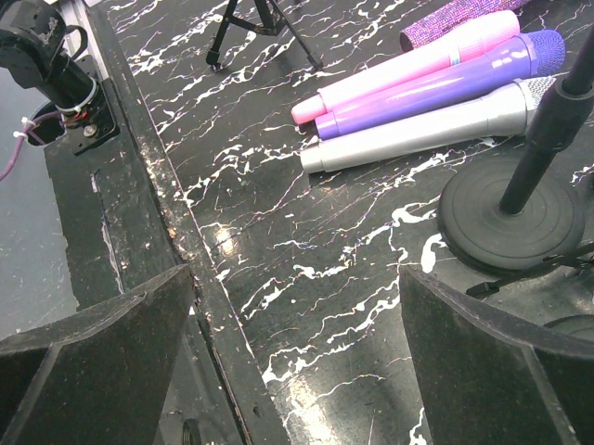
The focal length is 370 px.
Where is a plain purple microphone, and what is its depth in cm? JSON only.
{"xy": [533, 55], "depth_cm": 32.0}
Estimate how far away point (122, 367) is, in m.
0.092
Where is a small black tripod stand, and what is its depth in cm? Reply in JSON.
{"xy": [275, 20], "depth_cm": 46.2}
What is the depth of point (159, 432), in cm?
31.0
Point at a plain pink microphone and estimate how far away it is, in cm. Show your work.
Pixel: (467, 42)
Opposite edges: (295, 120), (517, 18)
Size in the image = sqrt((517 - 295)**2 + (120 - 18)**2) = 244 px
Actual size ~ 23.5 cm
Distance from the camera = focal length * actual size / size in the image = 370 * 23.5 / 244 = 35.6 cm
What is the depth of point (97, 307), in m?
0.098
